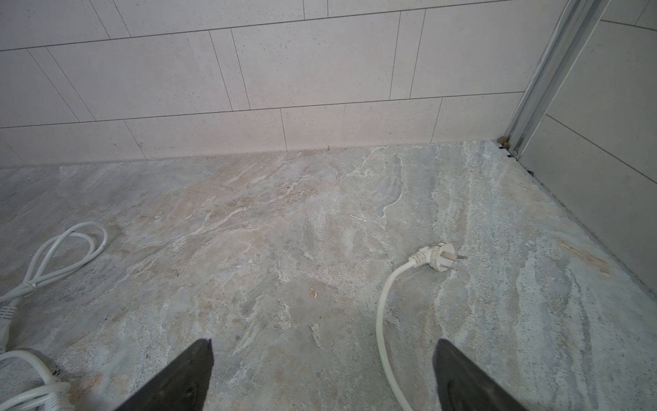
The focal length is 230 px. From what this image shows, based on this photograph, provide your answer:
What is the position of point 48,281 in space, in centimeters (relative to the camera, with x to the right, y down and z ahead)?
(-31.8, 6.5, 27.4)

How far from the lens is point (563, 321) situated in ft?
0.729

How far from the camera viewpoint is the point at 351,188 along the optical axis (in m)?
0.381

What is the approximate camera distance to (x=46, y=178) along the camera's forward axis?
48.6 cm

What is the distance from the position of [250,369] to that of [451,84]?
0.514 metres

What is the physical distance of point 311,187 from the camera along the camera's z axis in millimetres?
391

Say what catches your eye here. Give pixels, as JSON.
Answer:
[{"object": "loose white cord plug", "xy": [439, 257]}]

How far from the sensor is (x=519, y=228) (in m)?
0.300

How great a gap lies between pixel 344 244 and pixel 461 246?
0.147 meters

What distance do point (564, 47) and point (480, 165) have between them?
0.193 metres

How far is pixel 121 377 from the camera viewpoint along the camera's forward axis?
0.218 meters

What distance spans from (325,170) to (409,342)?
0.950 feet

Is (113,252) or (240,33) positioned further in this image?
(240,33)

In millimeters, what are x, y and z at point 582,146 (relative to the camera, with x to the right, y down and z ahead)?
(408, -107, 355)

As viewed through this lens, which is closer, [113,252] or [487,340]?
[487,340]

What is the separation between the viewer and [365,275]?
0.891ft

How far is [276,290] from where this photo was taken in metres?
0.267

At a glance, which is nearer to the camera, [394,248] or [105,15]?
[394,248]
